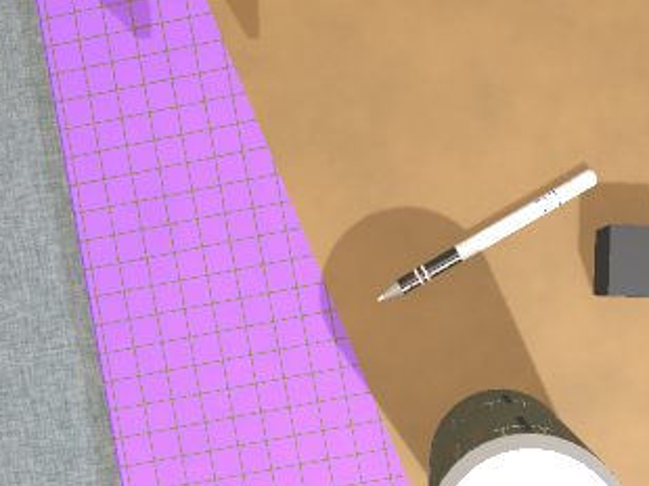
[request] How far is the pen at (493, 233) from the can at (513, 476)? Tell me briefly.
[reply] roughly 14.2 cm
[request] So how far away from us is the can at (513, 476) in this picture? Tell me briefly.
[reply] 22.0 cm.
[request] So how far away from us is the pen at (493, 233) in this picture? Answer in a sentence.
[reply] Its depth is about 33.8 cm.
